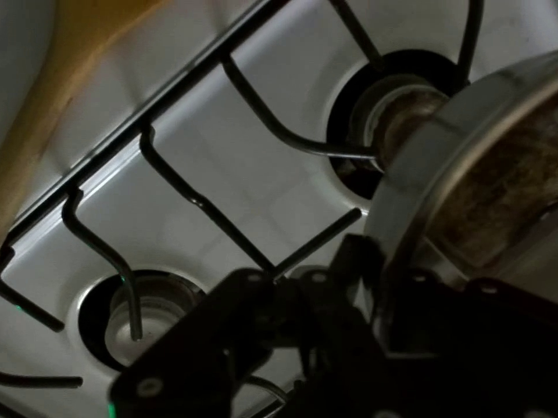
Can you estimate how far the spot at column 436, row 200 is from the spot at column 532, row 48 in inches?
~7.7 inches
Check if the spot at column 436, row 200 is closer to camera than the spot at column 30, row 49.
yep
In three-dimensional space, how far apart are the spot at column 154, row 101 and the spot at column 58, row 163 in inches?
About 2.4 inches.
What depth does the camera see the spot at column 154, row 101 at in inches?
Estimated at 9.0 inches.
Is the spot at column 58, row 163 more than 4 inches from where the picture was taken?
yep
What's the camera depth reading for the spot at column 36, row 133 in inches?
I'd say 8.3 inches.
